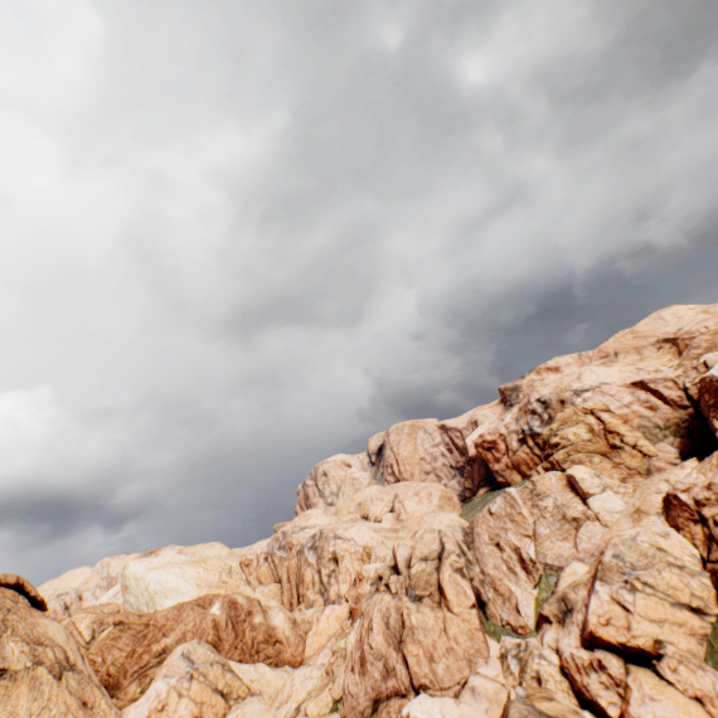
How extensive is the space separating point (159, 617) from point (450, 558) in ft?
125

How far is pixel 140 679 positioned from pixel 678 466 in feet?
165

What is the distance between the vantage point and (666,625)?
769 inches

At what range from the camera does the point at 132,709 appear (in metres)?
37.4

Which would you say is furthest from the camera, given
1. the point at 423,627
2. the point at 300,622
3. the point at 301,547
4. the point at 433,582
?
the point at 301,547

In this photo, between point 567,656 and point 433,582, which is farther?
point 433,582

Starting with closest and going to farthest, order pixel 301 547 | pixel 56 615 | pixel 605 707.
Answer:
pixel 605 707, pixel 56 615, pixel 301 547

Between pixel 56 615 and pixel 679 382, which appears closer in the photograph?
pixel 679 382

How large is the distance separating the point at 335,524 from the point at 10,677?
177 feet

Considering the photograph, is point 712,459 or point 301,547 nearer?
point 712,459

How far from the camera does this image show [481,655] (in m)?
25.5

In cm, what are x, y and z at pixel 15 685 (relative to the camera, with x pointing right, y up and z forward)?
(-2725, -2588, 3211)

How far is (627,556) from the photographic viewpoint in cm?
2211

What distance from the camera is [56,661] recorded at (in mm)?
35949

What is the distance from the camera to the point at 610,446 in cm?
3205

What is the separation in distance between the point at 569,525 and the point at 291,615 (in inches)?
2025

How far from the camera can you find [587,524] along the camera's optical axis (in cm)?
2810

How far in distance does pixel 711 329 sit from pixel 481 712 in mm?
30015

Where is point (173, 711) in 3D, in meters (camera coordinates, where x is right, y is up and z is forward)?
(-16.51, -31.13, 36.27)

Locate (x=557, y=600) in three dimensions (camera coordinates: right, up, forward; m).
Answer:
(11.83, -14.43, 24.89)

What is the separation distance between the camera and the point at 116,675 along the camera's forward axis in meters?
40.9

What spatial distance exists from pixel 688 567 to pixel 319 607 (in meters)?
56.4

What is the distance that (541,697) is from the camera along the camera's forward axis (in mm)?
20562
